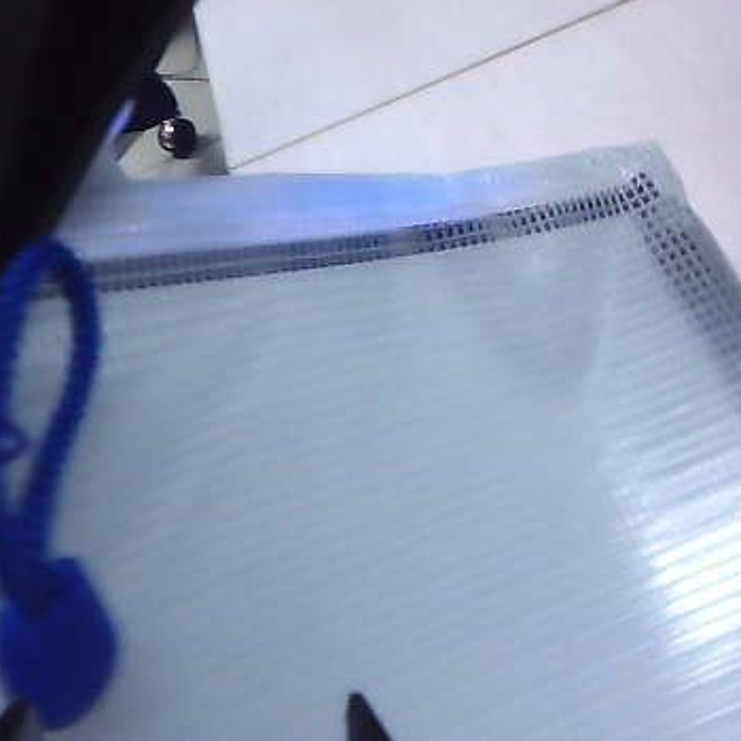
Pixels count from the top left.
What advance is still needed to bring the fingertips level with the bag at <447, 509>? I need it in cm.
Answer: approximately 17.3 cm
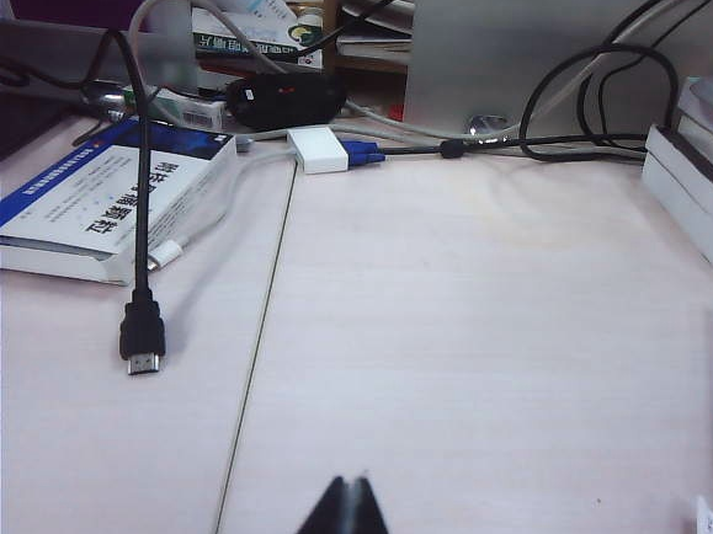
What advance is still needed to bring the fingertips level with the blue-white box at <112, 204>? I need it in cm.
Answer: approximately 26.4 cm
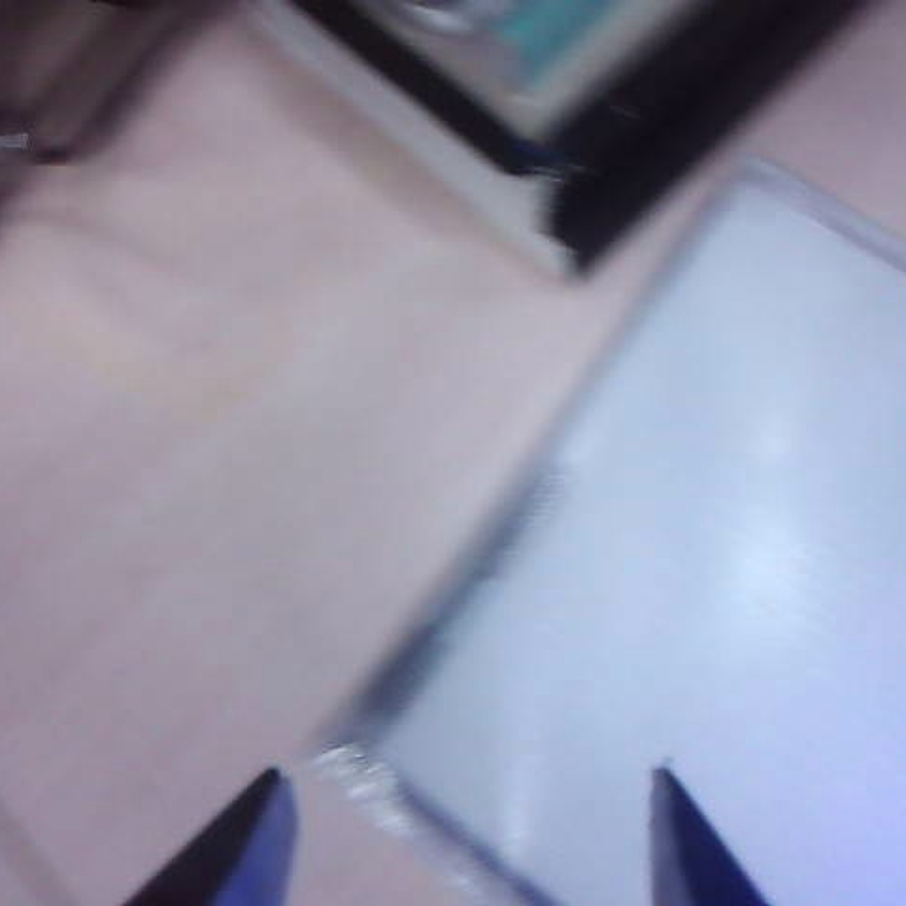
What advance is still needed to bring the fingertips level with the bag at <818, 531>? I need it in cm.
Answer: approximately 22.3 cm
